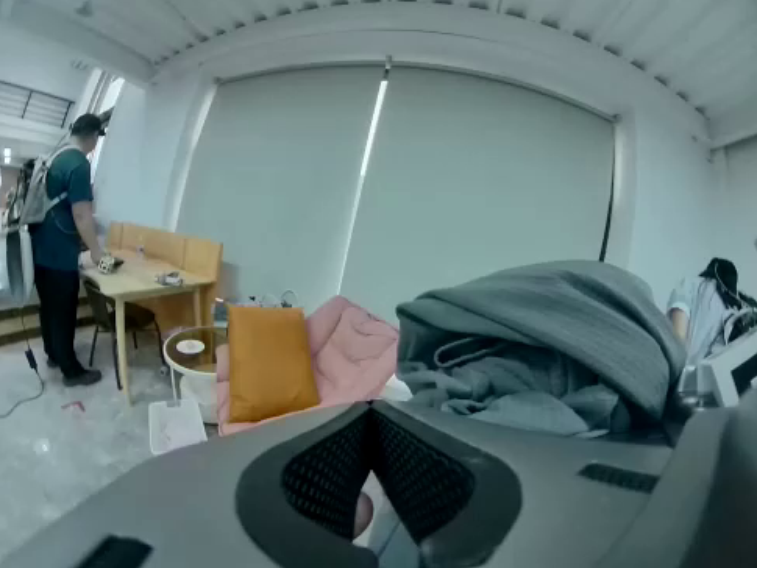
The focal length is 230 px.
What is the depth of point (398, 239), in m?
1.438
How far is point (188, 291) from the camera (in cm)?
138.5
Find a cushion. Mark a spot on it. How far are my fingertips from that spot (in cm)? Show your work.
Where the fingertips would meet: at (379, 399), depth ≈ 11.0 cm
Cushion: at (272, 379), depth ≈ 89.9 cm
Forward = object depth - fingertip depth = 89.9 - 11.0 = 78.9 cm
Right of the fingertips ≈ -37.9 cm
Down from the fingertips ≈ 31.2 cm
Total distance = sqrt(forward^2 + right^2 + down^2) = sqrt(78.9^2 + (-37.9)^2 + 31.2^2) = 92.9 cm
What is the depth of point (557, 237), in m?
1.191
